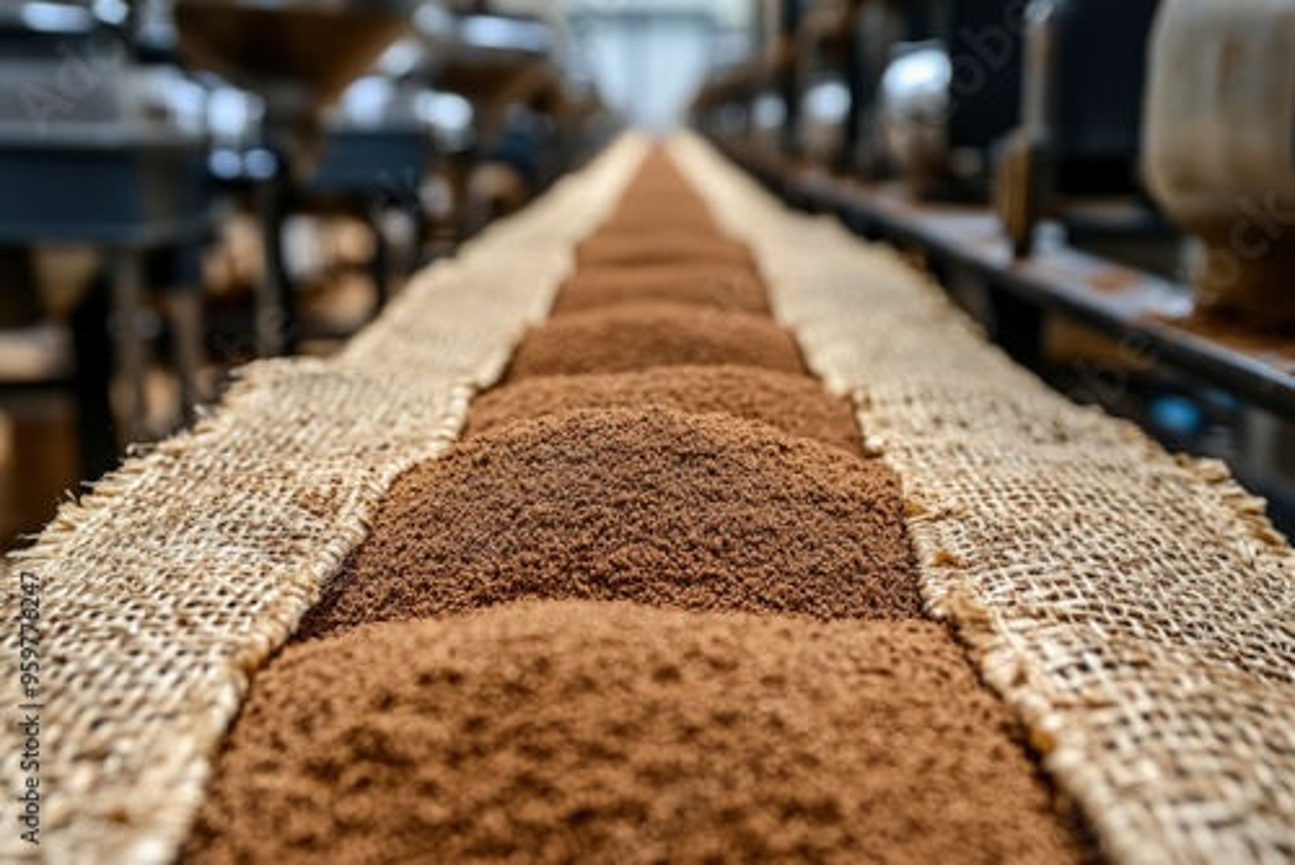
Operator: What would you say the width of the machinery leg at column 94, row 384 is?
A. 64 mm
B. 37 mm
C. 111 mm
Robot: A
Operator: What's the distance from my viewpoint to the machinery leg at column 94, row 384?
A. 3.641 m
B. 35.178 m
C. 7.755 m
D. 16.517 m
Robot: A
